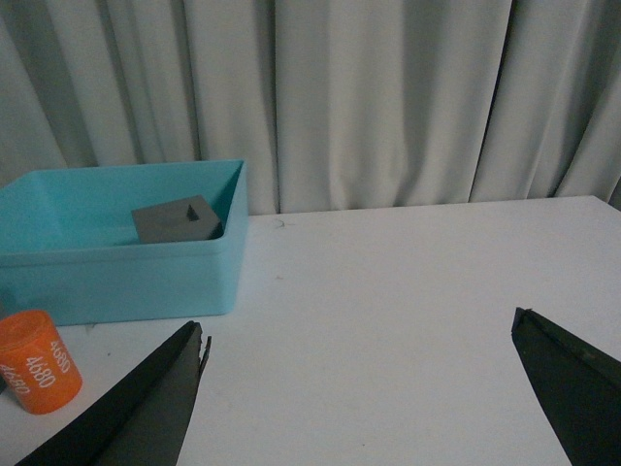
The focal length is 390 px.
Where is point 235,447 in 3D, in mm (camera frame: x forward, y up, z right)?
(304, -166, -60)

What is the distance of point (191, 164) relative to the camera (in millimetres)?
565

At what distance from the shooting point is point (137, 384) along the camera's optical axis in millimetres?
75

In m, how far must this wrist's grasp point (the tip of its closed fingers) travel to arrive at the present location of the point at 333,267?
0.409

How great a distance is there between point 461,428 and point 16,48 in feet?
2.178

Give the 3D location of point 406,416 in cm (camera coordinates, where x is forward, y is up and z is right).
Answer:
(32.3, -15.0, 8.0)

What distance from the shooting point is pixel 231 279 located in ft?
1.370

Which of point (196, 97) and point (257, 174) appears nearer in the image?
point (196, 97)

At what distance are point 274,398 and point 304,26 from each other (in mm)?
432

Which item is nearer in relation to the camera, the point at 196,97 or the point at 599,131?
the point at 196,97

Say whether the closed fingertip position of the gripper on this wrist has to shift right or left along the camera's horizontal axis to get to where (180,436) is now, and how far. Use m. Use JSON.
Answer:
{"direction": "left", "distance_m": 0.037}

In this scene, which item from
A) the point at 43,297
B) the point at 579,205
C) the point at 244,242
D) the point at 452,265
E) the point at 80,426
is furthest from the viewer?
the point at 579,205

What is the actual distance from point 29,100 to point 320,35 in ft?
1.325

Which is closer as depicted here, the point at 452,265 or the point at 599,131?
the point at 452,265

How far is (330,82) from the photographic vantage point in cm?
52.0

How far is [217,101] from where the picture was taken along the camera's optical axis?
0.534 metres

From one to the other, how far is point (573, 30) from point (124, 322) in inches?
26.14

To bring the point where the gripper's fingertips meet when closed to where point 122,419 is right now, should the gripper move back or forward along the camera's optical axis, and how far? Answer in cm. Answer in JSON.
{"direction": "back", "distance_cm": 3.4}

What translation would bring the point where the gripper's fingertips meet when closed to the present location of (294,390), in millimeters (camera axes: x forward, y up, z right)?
(247, -116, -23)

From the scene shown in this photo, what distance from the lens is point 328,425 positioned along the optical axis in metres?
0.318

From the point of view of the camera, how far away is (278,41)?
1.623ft

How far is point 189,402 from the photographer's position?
0.296ft

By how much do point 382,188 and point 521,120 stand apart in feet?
0.741

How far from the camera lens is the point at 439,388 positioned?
13.59 inches

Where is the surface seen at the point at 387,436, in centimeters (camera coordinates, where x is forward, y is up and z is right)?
(30.8, -16.0, 6.1)

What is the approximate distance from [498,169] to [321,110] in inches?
11.99

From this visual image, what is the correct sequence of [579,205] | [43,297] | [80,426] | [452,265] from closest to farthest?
[80,426]
[43,297]
[452,265]
[579,205]
